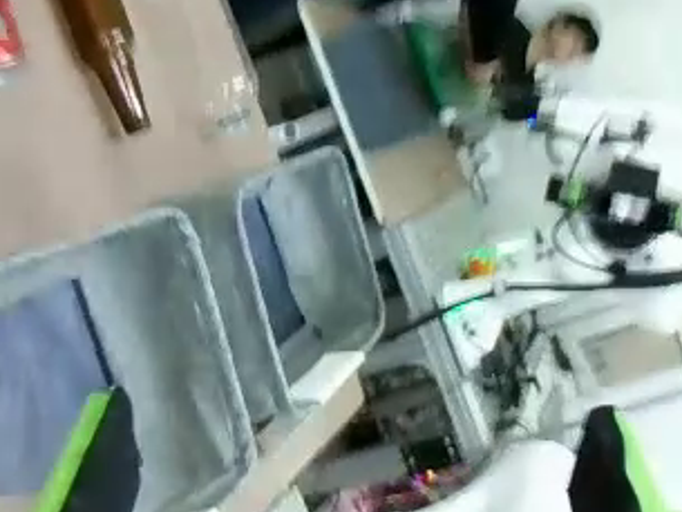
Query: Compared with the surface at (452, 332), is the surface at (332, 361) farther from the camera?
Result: No
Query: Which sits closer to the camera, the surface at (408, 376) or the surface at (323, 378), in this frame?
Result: surface at (323, 378)
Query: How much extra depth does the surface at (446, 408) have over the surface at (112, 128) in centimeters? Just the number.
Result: 135.0
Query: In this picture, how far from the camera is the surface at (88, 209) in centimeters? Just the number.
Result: 69.4
